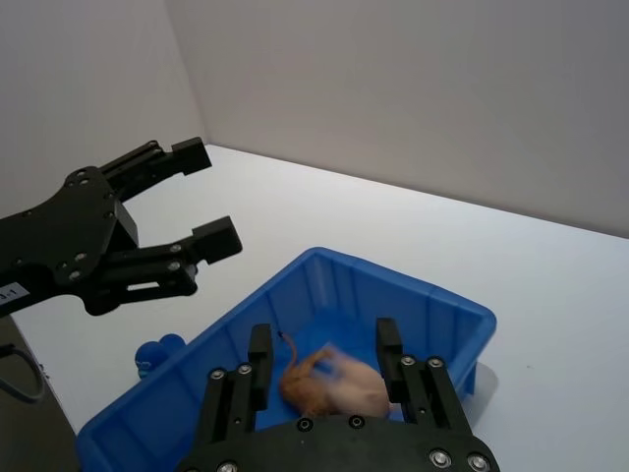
* **distant one of the point at <84, 316>, the point at <320, 265>:** the point at <84, 316>
* **more distant: the point at <83, 232> or the point at <520, 258>:** the point at <520, 258>
* **the point at <347, 38> depth from viewpoint:** 522 mm
* **depth to the point at <601, 184>:** 406 mm
* **d(the point at <84, 316>, the point at <506, 352>):** 458 mm
* **the point at <601, 184> distance from the point at <520, 258>:** 115 mm
